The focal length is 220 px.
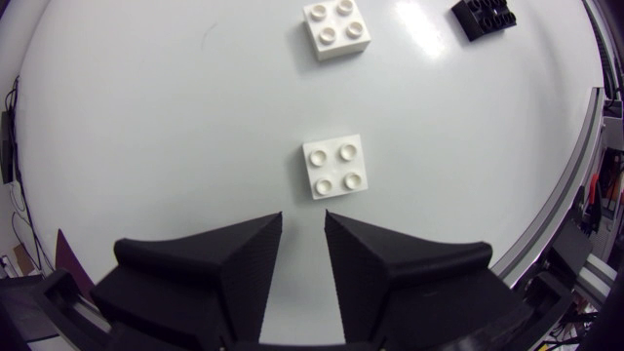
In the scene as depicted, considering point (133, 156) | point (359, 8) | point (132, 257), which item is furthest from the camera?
point (133, 156)

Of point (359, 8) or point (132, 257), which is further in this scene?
point (359, 8)

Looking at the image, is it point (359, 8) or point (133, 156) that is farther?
point (133, 156)

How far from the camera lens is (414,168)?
13.3cm

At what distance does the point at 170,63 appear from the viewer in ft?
0.437

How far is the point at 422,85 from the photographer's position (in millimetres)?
125

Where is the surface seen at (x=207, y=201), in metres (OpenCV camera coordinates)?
(-0.067, 0.030, 0.146)

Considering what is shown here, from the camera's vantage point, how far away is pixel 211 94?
5.30 inches

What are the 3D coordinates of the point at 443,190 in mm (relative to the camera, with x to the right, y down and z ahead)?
(101, 23, 134)

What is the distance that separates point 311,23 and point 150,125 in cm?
13.6

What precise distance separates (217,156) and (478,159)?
7.47 inches

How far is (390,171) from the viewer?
5.29 inches

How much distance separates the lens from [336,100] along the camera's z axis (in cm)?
13.0

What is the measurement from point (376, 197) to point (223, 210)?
0.342ft

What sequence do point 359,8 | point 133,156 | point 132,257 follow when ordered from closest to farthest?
point 132,257 → point 359,8 → point 133,156

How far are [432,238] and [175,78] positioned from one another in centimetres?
22.5

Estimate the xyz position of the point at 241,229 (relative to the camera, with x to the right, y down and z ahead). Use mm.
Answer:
(-23, 27, 79)

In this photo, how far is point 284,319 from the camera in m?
0.158

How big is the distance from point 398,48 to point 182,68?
0.489 ft

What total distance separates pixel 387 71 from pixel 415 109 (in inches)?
1.20

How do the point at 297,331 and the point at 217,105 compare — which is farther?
the point at 297,331

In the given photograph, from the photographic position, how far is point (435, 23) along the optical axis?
0.116m

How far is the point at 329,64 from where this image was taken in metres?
0.127
